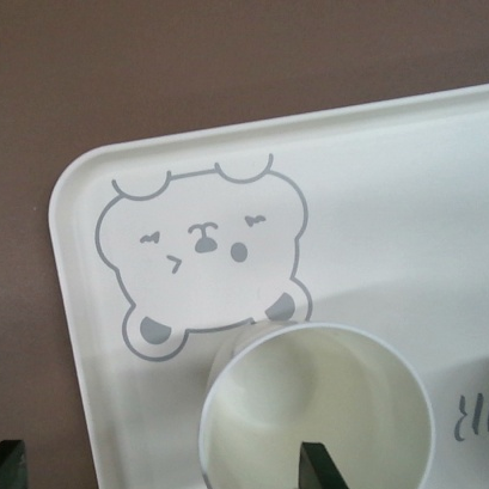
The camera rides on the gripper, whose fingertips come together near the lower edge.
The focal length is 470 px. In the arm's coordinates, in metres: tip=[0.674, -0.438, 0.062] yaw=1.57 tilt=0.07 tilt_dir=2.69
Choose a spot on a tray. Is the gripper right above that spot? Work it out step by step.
Tray: at (407, 220)
Spot straight below the gripper: (167, 414)
Gap right in the picture ≈ 0.121 m
Gap up in the picture ≈ 0.094 m
Picture right, in the arm's axes = (cos(yaw), sin(yaw)) = (cos(1.57), sin(1.57)) = (0.001, 1.000)
Picture up, in the arm's axes = (-sin(yaw), cos(yaw)) = (-1.000, 0.001)
Move = gap right × picture right + gap up × picture up = 0.121 × (0.001, 1.000) + 0.094 × (-1.000, 0.001) = (-0.094, 0.121) m
New position = tip + move = (0.674, -0.438) + (-0.094, 0.121) = (0.580, -0.317) m
Distance to move = √((-0.094)² + 0.121²) = 0.153 m
Lined up (within 0.02 m)? 0.153 ≥ 0.02, so no
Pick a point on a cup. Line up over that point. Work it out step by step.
Cup: at (289, 383)
Spot straight below the gripper: (167, 414)
Gap right in the picture ≈ 0.061 m
Gap up in the picture ≈ 0.014 m
Picture right, in the arm's axes = (cos(yaw), sin(yaw)) = (cos(1.57), sin(1.57)) = (0.001, 1.000)
Picture up, in the arm's axes = (-sin(yaw), cos(yaw)) = (-1.000, 0.001)
Move = gap right × picture right + gap up × picture up = 0.061 × (0.001, 1.000) + 0.014 × (-1.000, 0.001) = (-0.014, 0.061) m
New position = tip + move = (0.674, -0.438) + (-0.014, 0.061) = (0.660, -0.377) m
Distance to move = √((-0.014)² + 0.061²) = 0.063 m
Lined up before the move (within 0.02 m)? 0.063 ≥ 0.02, so no
